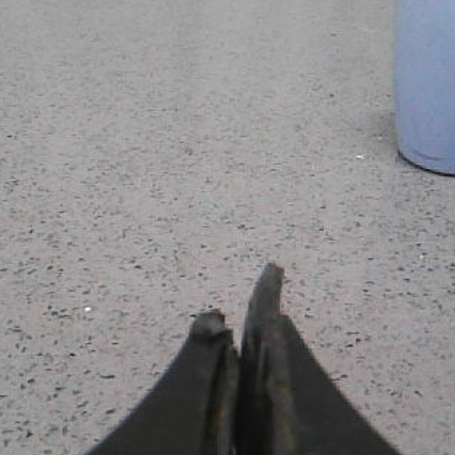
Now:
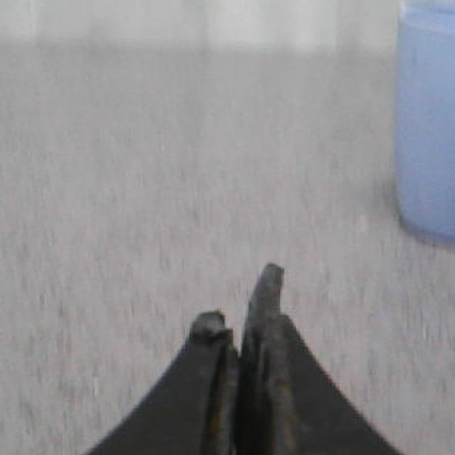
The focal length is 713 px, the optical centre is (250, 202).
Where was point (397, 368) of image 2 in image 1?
[393, 292]
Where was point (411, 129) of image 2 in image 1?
[411, 54]
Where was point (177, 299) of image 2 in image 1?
[169, 228]
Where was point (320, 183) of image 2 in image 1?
[316, 116]
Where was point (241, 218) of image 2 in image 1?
[235, 150]
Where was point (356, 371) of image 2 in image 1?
[351, 295]
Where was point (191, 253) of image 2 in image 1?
[184, 183]
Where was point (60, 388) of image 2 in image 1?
[50, 312]
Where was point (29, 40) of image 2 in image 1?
out of view
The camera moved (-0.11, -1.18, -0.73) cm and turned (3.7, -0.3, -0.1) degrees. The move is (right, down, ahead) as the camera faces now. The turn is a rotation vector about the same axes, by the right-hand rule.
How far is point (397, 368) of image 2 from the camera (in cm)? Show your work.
Match in image 1: (393, 292)
Lens distortion: small
Without the rotation = (393, 292) rotated by (-3.7, 0.3, 0.1) degrees = (398, 340)
Disparity in y = 340 - 368 = -28 px
Pixels from centre = 340 - 202 = 138 px
Depth = (focal length × move down - pixels from centre × move ahead) / disparity = (713 × (-1.18) - 138 × (-0.73)) / (-28) = (-841.34 - (-100.74)) / (-28) = -740.6 / (-28) = 26.4 cm
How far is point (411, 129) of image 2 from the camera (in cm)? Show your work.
Match in image 1: (411, 54)
Lens distortion: small
Without the rotation = (411, 54) rotated by (-3.7, 0.3, 0.1) degrees = (413, 102)
Disparity in y = 102 - 129 = -27 px
Pixels from centre = 102 - 202 = -100 px
Depth = (focal length × move down - pixels from centre × move ahead) / disparity = (713 × (-1.18) - (-100) × (-0.73)) / (-27) = (-841.34 - 73) / (-27) = -914.34 / (-27) = 33.9 cm
